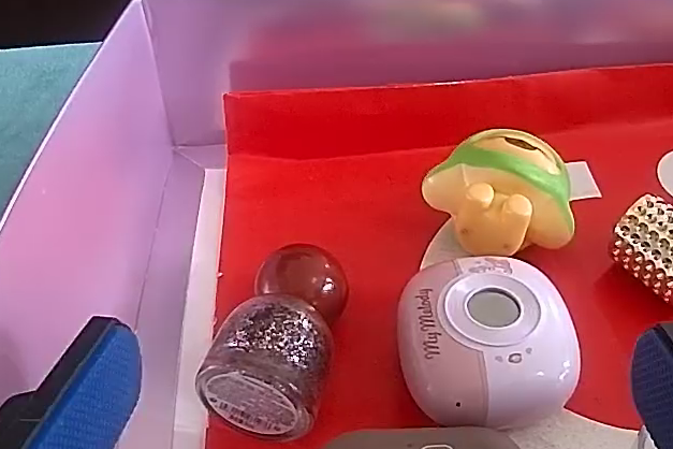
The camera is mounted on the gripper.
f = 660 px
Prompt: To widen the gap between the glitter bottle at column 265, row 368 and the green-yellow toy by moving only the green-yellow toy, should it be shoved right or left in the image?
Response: Right.

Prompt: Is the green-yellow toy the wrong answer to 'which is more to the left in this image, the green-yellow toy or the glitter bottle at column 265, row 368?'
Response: Yes.

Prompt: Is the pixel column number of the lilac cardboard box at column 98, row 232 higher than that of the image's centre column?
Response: No.

